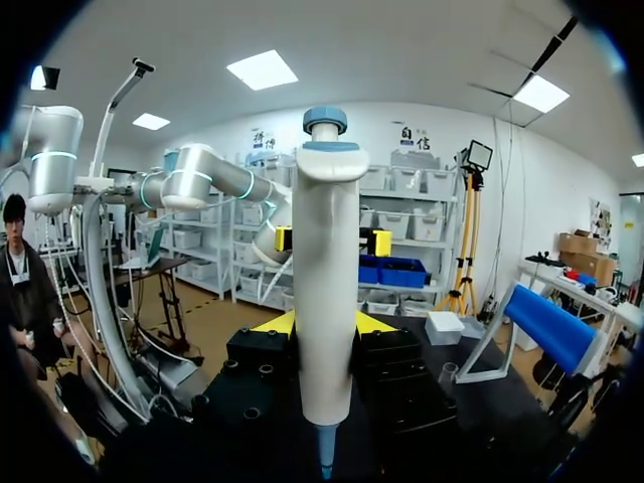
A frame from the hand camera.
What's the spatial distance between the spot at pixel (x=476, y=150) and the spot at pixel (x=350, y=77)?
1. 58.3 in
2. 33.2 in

1

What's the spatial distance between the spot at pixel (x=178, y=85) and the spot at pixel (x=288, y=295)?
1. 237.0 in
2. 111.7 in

2

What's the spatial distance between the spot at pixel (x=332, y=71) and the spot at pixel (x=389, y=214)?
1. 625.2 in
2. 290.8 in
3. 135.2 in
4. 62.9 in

4

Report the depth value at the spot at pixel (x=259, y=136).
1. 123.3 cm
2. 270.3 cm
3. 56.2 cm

2

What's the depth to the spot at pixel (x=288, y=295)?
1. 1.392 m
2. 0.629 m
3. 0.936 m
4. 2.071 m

4

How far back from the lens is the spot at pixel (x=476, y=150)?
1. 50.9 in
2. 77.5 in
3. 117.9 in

1

